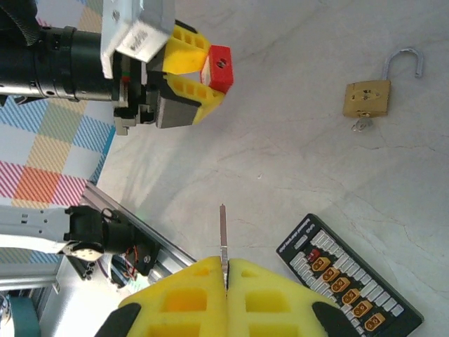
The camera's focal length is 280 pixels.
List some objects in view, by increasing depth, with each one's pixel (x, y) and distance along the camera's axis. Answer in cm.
- black parallel charging board: [315, 254]; 31.3 cm
- brass padlock: [369, 99]; 31.7 cm
- checkered cloth: [50, 149]; 71.9 cm

